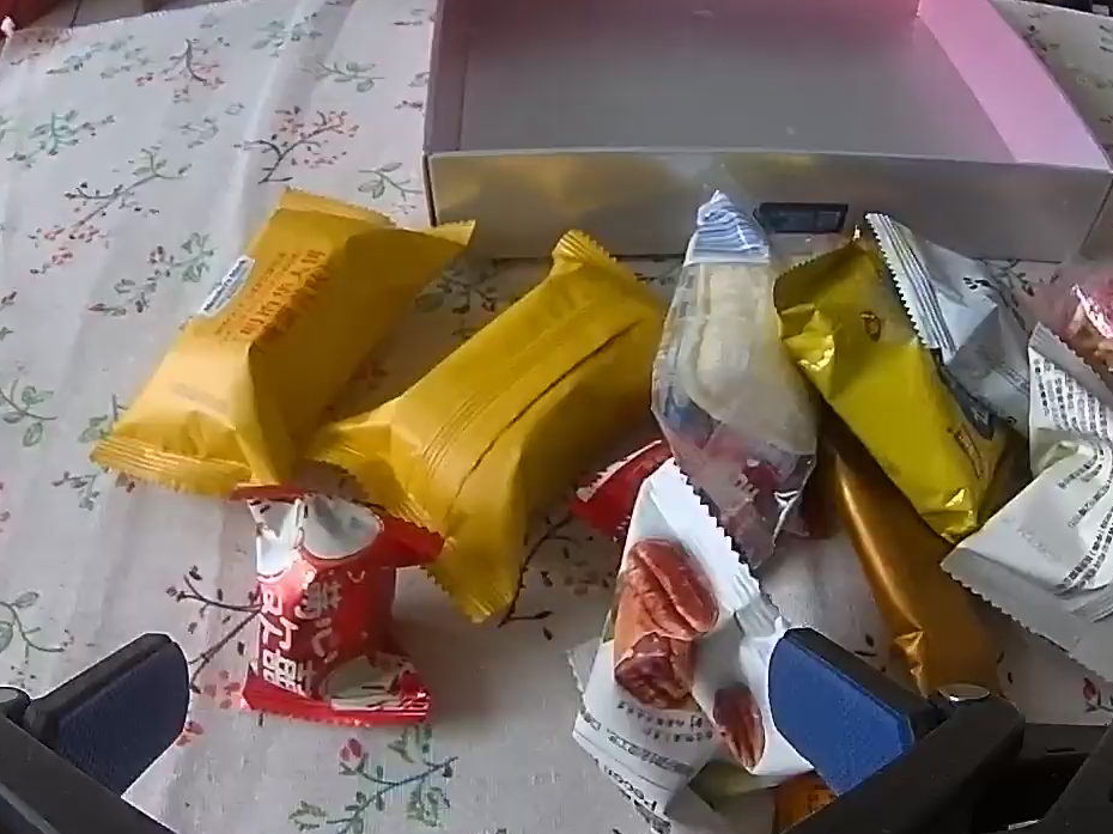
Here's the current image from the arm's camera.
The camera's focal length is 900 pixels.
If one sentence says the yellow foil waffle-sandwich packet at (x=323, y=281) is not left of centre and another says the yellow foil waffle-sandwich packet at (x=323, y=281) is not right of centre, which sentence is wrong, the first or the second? The first.
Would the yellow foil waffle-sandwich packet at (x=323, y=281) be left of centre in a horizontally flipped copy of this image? No.
